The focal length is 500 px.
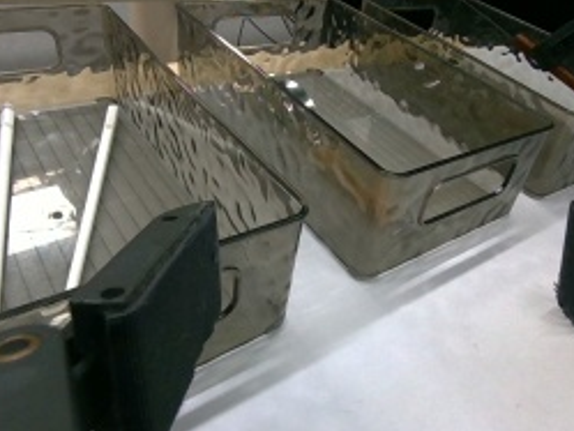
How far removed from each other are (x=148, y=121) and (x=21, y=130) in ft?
0.29

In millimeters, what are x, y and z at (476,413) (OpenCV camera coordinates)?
(89, 93, 228)

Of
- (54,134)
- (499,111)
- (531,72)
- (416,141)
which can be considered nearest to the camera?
(499,111)

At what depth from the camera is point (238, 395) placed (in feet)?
0.75

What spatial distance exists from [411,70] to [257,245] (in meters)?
0.27

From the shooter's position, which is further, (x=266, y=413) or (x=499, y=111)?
(x=499, y=111)

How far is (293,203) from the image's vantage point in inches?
8.71

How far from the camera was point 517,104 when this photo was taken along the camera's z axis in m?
0.33

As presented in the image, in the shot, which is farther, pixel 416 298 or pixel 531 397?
pixel 416 298

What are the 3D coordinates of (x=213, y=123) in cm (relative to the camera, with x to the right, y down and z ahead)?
(-3.8, -4.8, 26.7)

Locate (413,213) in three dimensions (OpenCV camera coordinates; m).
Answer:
(0.070, -0.001, 0.268)

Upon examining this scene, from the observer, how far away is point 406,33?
0.44 metres

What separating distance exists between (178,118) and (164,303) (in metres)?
0.24

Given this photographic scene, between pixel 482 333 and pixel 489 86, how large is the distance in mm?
179

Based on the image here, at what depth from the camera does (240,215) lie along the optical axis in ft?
0.89

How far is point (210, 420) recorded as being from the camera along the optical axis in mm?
218

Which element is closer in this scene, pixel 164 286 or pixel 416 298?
pixel 164 286

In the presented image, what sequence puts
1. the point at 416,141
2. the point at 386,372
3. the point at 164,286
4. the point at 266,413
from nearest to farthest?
the point at 164,286 < the point at 266,413 < the point at 386,372 < the point at 416,141

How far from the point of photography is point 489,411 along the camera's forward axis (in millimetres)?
229

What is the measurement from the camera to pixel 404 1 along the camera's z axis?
0.52 metres

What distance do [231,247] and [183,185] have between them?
0.15m

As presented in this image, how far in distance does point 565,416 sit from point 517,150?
152mm

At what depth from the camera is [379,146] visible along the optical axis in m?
0.41
